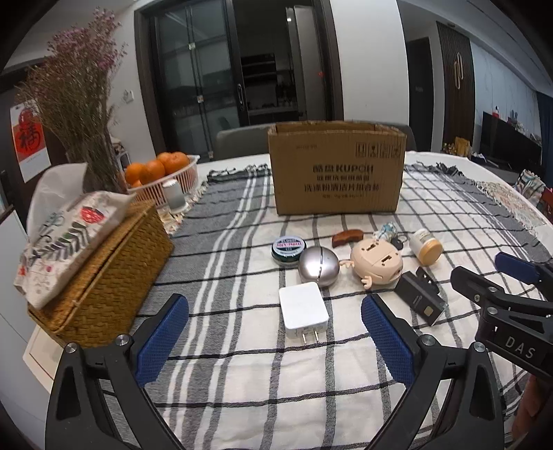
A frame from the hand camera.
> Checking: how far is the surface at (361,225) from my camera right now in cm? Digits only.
34.1
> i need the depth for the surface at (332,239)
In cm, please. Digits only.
30.6
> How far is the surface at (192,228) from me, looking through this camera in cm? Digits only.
39.4
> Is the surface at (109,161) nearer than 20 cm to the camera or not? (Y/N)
N.
